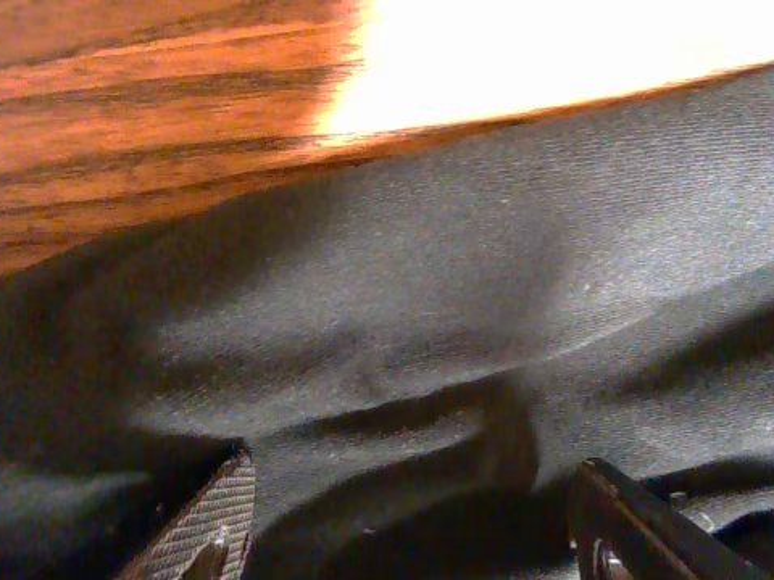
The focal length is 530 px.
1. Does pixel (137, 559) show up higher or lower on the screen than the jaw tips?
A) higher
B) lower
B)
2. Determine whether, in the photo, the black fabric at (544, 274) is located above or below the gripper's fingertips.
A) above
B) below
A)
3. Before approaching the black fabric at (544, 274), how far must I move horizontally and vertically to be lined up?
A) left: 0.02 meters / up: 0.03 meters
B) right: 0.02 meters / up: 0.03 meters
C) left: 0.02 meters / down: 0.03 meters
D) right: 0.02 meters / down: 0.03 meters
B)
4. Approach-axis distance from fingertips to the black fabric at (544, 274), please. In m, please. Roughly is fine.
0.02 meters.
